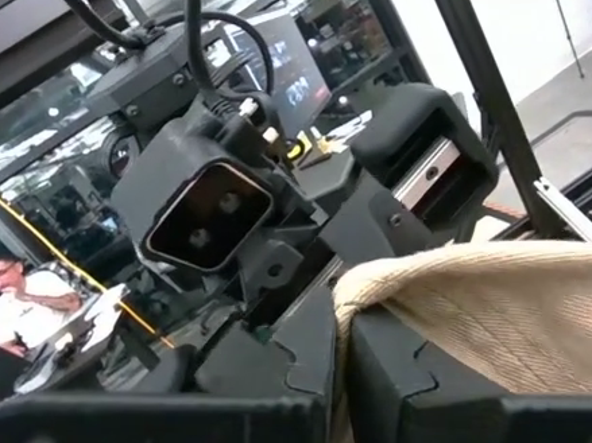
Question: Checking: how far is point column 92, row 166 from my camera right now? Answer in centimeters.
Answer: 328.3 cm.

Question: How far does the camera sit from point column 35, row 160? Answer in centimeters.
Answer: 314.0 cm.

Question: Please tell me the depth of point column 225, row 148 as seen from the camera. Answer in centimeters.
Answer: 18.4 cm.

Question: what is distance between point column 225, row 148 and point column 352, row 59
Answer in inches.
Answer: 141.4 in.

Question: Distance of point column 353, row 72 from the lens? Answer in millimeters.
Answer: 3530 mm.

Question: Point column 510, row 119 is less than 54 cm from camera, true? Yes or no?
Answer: No.

